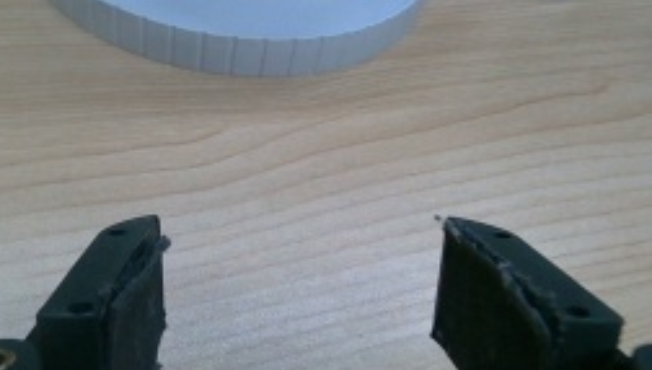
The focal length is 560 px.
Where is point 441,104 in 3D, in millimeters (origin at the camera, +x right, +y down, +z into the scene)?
(40, -28, 211)

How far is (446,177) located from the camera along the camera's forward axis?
18.9 cm

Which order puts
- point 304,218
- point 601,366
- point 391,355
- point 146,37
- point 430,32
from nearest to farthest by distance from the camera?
1. point 601,366
2. point 391,355
3. point 304,218
4. point 146,37
5. point 430,32

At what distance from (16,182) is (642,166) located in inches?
8.19

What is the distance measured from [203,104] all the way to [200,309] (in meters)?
0.07

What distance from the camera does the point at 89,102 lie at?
17.2 centimetres

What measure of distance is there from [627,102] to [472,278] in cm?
17.9

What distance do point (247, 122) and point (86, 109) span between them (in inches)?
2.00

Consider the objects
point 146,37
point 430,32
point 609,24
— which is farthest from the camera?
point 609,24

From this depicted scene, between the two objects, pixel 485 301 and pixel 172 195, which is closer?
pixel 485 301

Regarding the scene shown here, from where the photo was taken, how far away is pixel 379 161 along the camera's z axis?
18.6 centimetres

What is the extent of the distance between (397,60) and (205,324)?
0.432 feet

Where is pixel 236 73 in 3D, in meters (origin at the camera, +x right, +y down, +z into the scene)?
(-0.031, -0.038, 0.195)

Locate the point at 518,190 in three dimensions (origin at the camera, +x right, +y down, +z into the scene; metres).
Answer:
(0.061, 0.002, 0.193)

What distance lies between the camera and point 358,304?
0.15m

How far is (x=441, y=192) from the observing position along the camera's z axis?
0.18 meters

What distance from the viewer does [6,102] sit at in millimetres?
163

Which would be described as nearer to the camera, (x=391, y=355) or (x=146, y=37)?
(x=391, y=355)

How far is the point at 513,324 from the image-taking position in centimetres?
8.1

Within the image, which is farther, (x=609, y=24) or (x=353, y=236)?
(x=609, y=24)

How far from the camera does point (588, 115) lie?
227mm

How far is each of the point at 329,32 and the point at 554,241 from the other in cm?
10.0

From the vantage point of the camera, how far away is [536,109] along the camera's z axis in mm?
223
